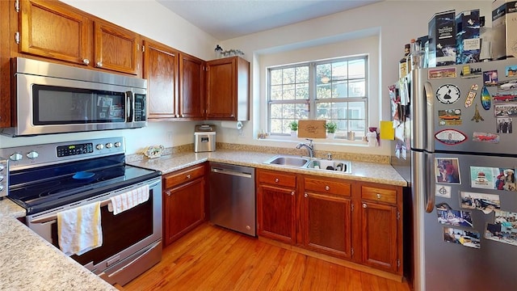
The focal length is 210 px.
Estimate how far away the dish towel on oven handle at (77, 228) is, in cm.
128.8
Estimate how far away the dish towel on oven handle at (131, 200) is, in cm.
154.9
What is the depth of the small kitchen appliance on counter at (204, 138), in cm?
287.1
